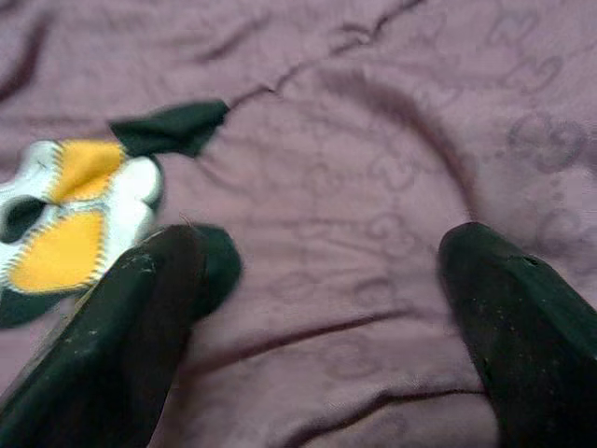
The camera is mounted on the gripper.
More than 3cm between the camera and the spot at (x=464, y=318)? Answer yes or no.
Yes.
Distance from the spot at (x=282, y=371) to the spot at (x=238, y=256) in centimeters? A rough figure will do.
4cm.
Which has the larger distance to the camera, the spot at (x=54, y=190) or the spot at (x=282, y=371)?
The spot at (x=54, y=190).
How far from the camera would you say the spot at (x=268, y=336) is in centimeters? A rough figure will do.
10cm.
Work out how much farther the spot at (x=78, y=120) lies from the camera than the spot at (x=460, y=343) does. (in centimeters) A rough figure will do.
8cm.
